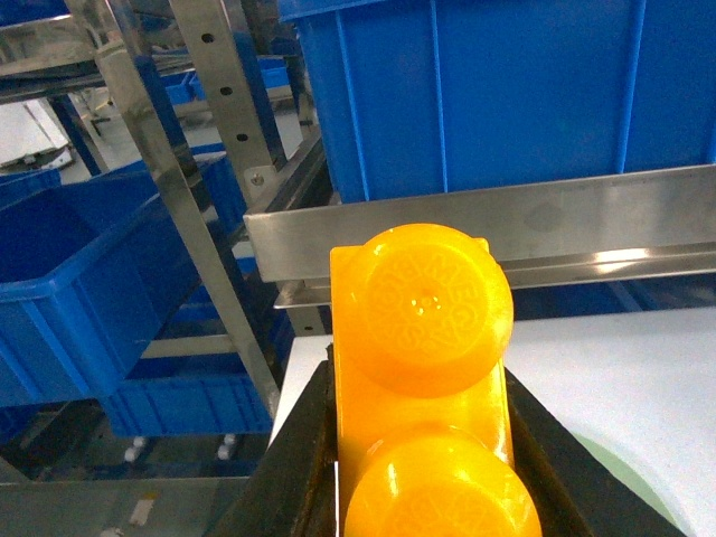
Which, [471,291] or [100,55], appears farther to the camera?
[100,55]

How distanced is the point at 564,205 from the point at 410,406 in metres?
0.334

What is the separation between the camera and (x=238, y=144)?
1.627 ft

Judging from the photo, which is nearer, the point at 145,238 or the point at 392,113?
the point at 392,113

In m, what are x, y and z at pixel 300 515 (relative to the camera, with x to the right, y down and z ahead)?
(-0.009, 0.032, 0.061)

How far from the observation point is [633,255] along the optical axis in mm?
403

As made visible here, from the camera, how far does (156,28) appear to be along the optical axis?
1.477 ft

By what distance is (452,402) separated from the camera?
0.075 metres

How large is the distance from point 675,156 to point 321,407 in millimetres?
384

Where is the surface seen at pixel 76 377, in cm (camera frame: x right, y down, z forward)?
(-33.8, 11.7, 53.0)

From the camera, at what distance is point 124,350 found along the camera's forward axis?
0.580 metres

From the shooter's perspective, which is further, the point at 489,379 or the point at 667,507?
the point at 667,507

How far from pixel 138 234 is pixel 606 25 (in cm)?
58.7

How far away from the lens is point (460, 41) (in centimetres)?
31.6

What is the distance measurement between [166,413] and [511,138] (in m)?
0.912

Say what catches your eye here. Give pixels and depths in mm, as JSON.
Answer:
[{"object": "steel shelf rail", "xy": [503, 224], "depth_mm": 374}, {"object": "orange-yellow brick", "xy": [422, 337], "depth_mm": 68}, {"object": "open blue crate", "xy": [67, 281], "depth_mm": 487}]

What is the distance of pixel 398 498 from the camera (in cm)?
6.4

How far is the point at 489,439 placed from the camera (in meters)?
0.075
